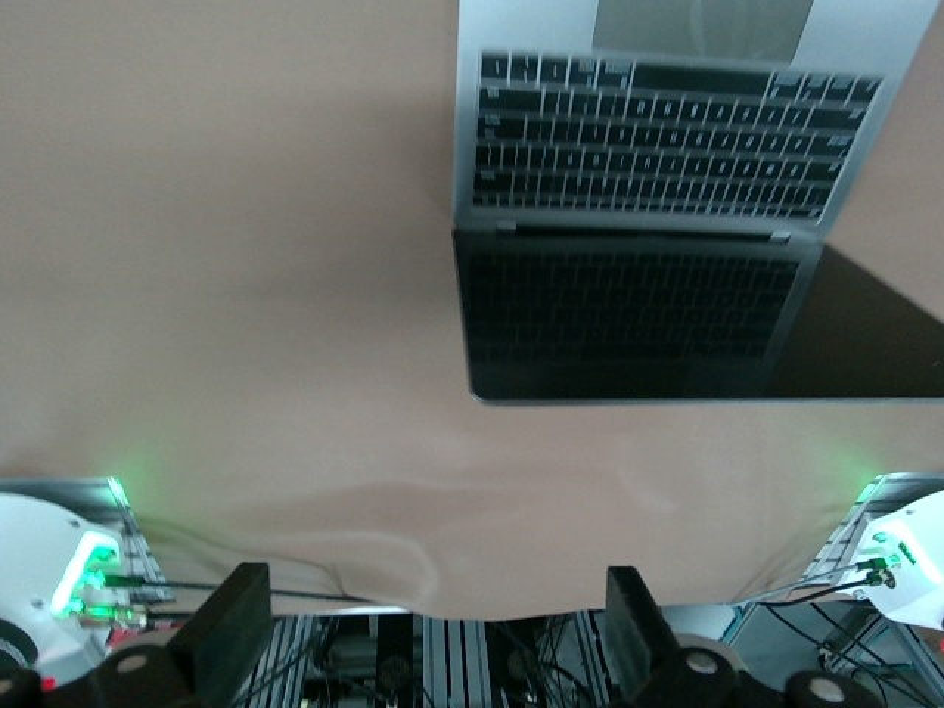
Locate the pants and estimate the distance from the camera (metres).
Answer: not in view
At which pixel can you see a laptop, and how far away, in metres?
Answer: column 663, row 162, 0.410 metres
